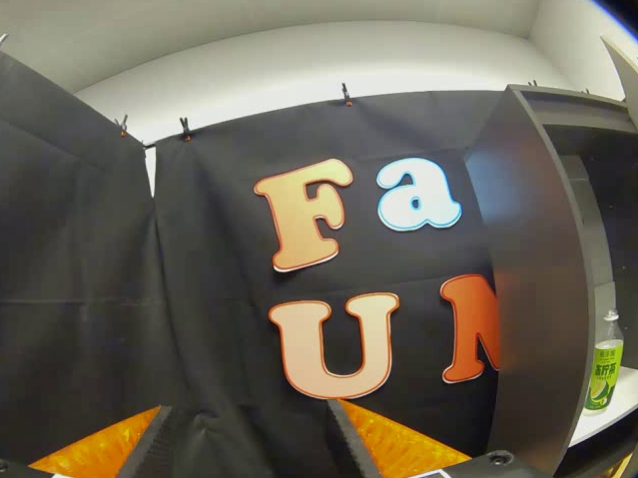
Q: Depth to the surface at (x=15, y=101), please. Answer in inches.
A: 13.0in.
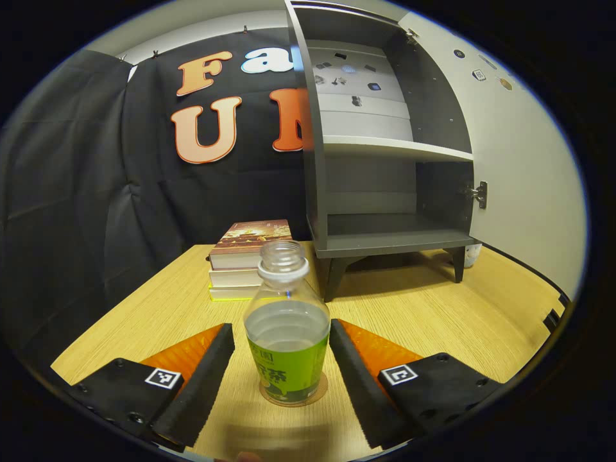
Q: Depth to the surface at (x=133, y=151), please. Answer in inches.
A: 22.7in.
